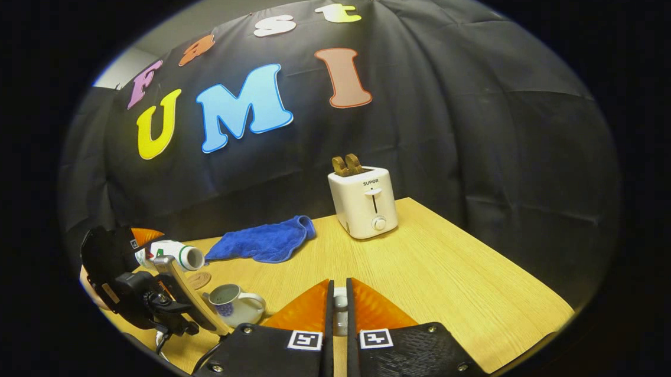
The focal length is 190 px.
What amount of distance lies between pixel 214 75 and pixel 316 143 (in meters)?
0.577

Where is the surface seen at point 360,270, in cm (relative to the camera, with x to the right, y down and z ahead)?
(4.5, 16.4, 30.4)

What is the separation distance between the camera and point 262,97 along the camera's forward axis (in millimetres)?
572

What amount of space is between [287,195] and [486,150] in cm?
66.6

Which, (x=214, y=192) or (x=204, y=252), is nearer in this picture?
(x=204, y=252)

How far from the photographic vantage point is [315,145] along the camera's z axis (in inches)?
24.90

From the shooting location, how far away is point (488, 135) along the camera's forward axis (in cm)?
38.6

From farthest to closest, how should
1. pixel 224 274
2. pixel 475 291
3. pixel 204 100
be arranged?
pixel 204 100
pixel 224 274
pixel 475 291

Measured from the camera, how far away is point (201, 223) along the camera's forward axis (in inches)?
24.80

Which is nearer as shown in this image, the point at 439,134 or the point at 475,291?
the point at 475,291

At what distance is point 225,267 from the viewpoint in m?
0.398

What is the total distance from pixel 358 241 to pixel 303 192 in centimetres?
30.9

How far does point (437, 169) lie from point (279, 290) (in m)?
0.597

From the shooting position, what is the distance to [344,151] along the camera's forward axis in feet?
2.133

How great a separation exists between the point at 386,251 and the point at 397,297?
141 mm

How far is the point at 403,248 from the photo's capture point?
0.340 metres

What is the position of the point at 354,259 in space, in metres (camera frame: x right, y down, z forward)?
(0.038, 0.158, 0.345)

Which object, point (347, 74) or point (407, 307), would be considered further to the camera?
point (347, 74)

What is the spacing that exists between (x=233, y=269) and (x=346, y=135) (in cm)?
58.8

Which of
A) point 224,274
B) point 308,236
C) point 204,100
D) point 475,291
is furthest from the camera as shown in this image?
point 204,100

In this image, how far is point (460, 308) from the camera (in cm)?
14.7

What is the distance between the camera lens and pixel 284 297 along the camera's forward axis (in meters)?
0.262

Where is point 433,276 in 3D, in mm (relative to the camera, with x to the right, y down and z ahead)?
(150, 148, 229)
